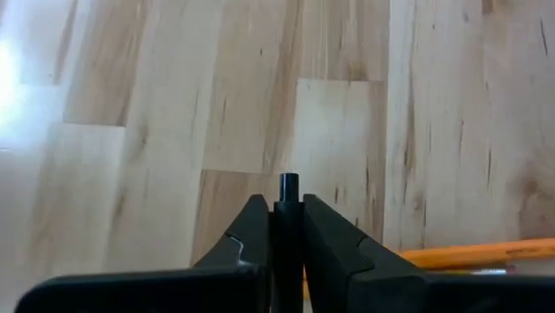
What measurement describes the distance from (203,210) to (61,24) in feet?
0.462

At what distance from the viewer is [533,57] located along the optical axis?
154 millimetres

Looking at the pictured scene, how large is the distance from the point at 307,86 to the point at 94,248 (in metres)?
0.133

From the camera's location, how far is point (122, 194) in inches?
6.15

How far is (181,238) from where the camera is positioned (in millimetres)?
150

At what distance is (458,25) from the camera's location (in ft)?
0.524

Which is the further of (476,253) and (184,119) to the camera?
(184,119)

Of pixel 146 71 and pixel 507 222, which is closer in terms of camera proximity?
pixel 507 222

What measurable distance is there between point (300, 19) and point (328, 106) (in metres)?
0.050

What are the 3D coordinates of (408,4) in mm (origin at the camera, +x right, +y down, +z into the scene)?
(68, -79, 164)

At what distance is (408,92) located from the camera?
0.155 meters

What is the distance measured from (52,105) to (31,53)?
37mm

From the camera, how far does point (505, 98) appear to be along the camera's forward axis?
0.151 m

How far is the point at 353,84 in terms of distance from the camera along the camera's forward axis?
158 millimetres

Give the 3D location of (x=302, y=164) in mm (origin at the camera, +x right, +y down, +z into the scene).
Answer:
(12, 4, 152)

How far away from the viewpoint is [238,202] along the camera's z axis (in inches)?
5.95

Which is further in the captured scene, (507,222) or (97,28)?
(97,28)
